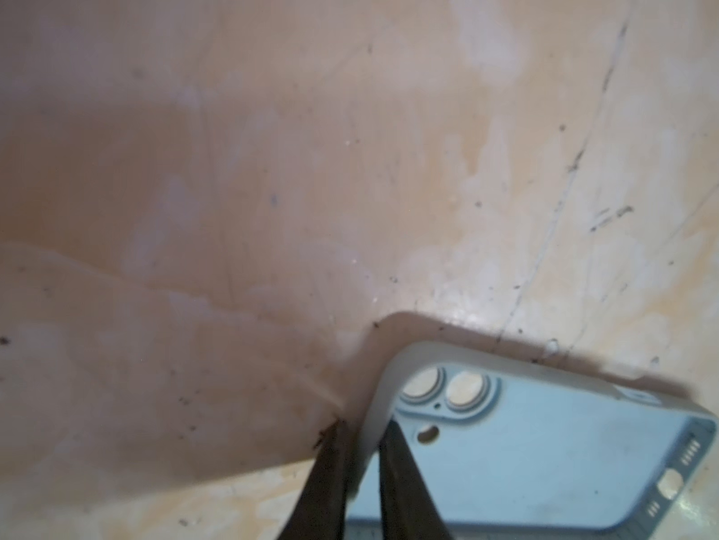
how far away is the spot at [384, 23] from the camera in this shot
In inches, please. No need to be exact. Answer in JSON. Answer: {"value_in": 3}
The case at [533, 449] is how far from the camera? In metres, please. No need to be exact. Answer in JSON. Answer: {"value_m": 0.11}
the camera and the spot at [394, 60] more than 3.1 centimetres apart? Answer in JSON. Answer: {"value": true}
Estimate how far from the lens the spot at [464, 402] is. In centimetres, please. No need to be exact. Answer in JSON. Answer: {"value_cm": 10}
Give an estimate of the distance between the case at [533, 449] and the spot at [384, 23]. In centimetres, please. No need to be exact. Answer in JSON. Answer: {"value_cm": 14}
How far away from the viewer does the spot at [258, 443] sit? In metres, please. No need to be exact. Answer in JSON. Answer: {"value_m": 0.09}
